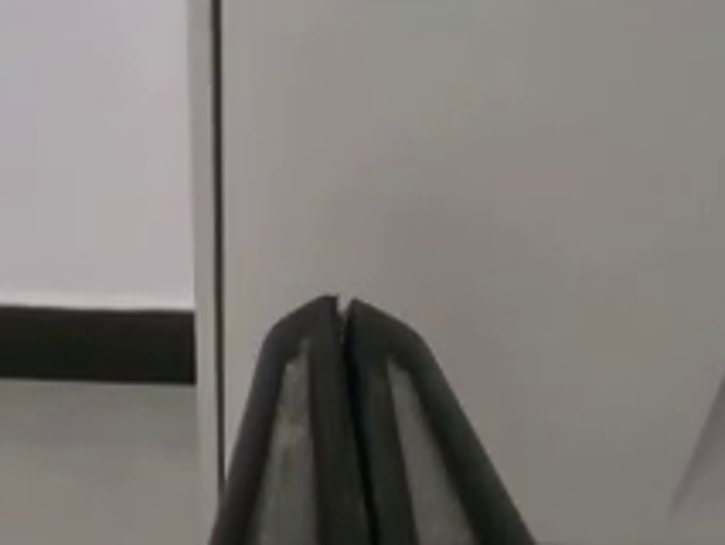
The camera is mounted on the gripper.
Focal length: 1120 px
What's the camera depth reading for point (723, 233) in cm?
=> around 54.9 cm
From where this photo was taken, how far away is point (362, 56) in cm?
=> around 47.7 cm
Can you tell how far point (454, 287) is from the camera in cm?
=> around 55.6 cm
Out of point (563, 447) and point (11, 417), which one is the farther away?
=> point (11, 417)
depth of point (590, 274)
(in cm)
=> around 55.9 cm
Looking at this photo, what's the depth of point (297, 219) in cm?
=> around 52.5 cm
